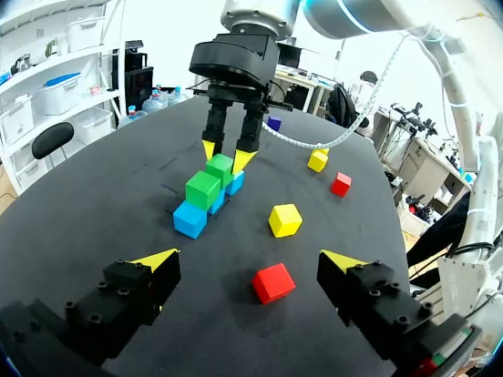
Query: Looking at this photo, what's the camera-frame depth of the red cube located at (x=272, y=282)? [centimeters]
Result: 16.5 centimeters.
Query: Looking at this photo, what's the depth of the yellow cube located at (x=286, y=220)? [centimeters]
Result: 22.9 centimeters.
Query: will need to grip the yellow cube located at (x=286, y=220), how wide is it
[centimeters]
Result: Probably around 4.3 centimeters.
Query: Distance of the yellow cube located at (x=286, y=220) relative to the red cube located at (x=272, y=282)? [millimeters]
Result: Close to 84 millimeters.
